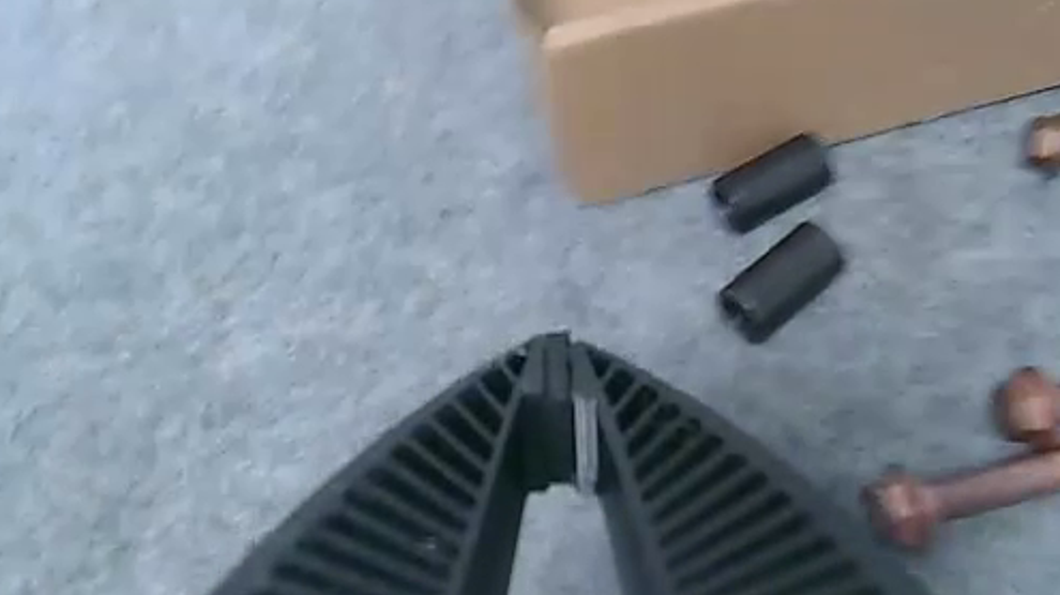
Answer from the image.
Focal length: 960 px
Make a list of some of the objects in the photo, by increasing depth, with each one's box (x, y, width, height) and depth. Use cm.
- black cylinder: [717, 223, 127, 119], 26.1 cm
- black cylinder: [711, 135, 122, 98], 28.2 cm

